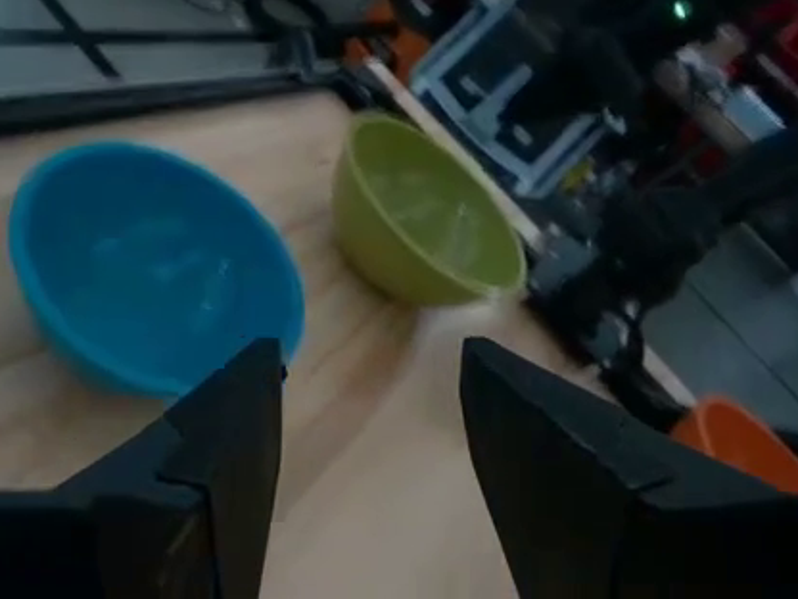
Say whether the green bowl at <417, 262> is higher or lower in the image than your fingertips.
higher
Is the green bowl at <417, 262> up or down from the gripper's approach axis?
down
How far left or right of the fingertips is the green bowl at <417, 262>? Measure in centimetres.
right: 5.7
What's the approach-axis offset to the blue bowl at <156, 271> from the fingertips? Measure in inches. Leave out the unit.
9.3
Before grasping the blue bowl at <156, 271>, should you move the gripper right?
no
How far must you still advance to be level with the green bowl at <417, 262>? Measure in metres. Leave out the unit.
0.320
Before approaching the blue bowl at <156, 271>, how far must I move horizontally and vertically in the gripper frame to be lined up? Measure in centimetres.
left: 10.6; down: 7.3
